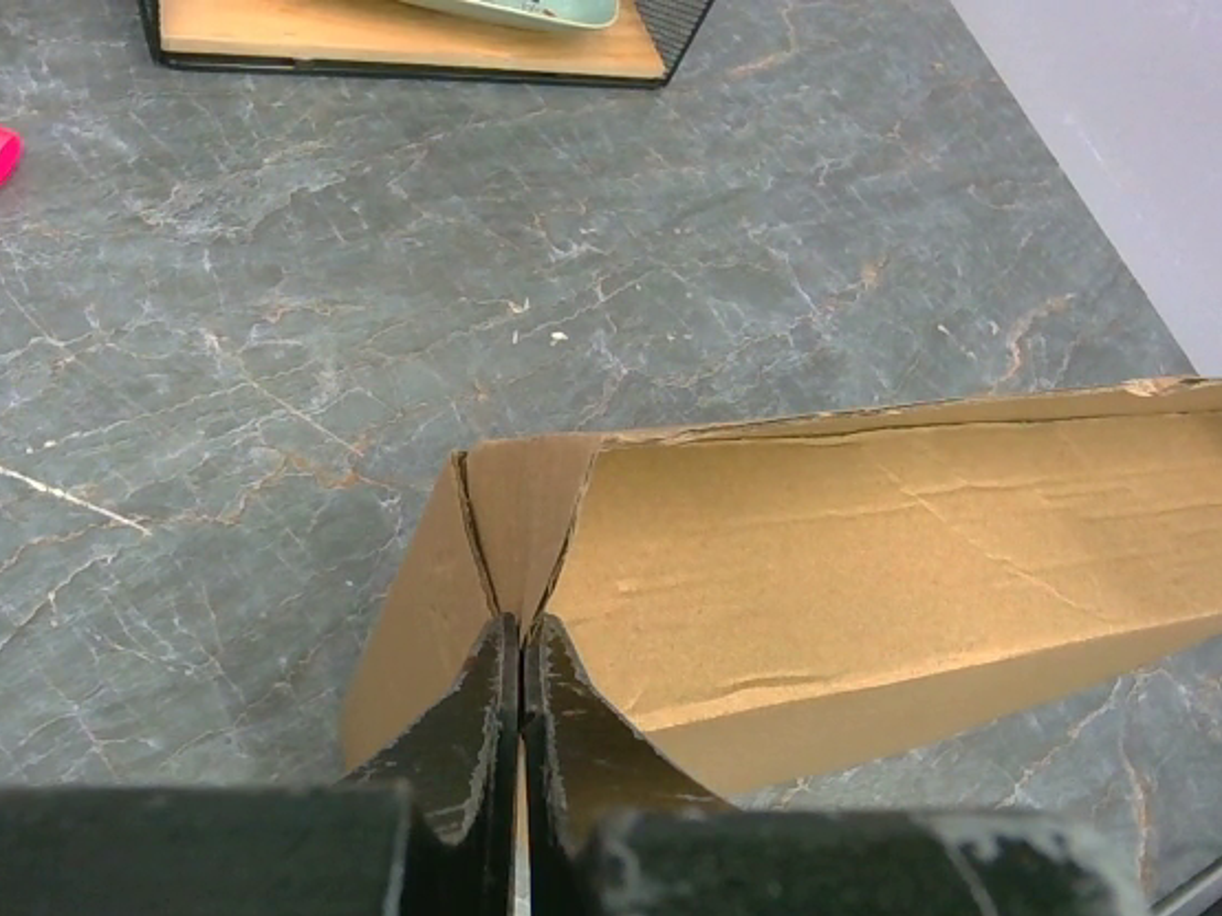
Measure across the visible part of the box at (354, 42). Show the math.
Real size ~ 29.9 cm
Edge pixels: (148, 42), (690, 42)
Size in the image = 690 - 148 = 542 px
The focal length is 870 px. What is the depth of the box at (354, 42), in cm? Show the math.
Depth = focal length * real size / size in the image = 870 * 29.9 / 542 = 48.0 cm
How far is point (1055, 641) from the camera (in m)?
0.193
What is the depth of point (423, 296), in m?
0.405
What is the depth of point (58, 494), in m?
0.312
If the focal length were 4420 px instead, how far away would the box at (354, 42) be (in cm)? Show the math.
Depth = focal length * real size / size in the image = 4420 * 29.9 / 542 = 243.8 cm
